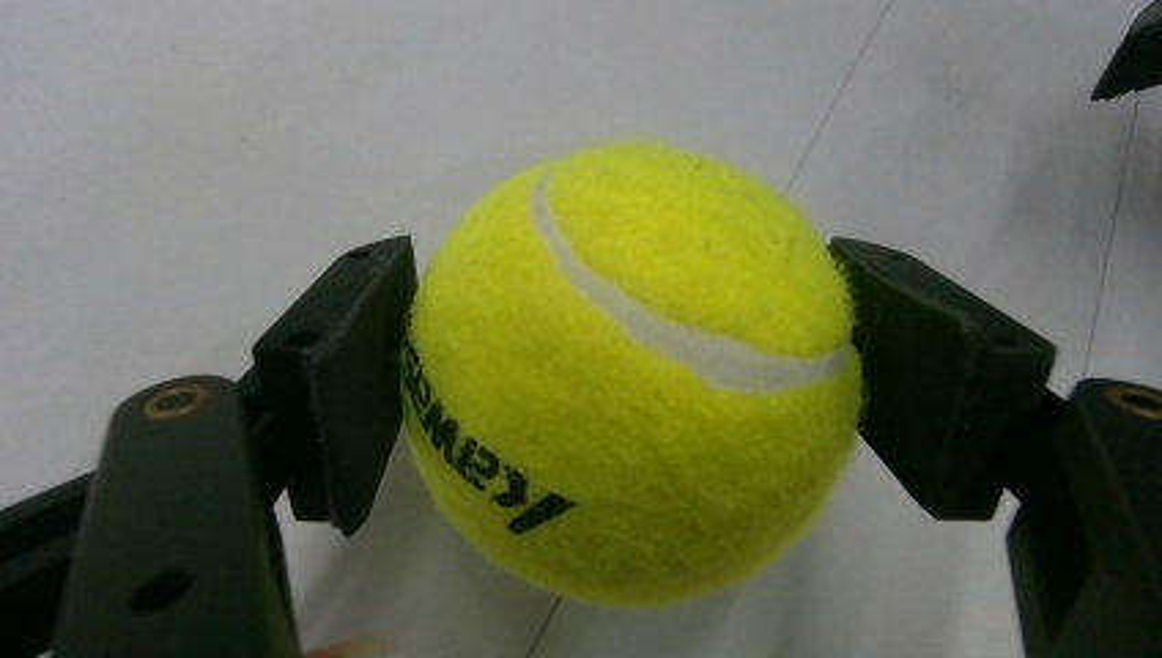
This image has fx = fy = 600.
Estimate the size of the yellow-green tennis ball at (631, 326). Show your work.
Physical span ≈ 6.3 cm
Opposite edges: (631, 143), (631, 604)
Apparent span = 604 − 143 = 461 px
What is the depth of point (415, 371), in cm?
8.1
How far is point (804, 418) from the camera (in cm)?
7.2
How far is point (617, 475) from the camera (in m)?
0.067
